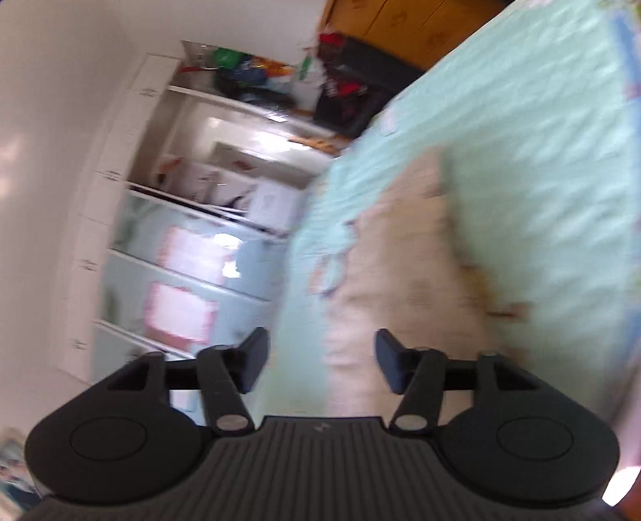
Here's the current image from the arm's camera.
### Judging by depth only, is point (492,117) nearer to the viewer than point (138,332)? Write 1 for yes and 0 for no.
1

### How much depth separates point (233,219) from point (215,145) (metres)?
about 1.69 metres

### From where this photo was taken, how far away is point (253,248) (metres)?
about 2.52 metres

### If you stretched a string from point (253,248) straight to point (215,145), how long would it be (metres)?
about 2.53 metres

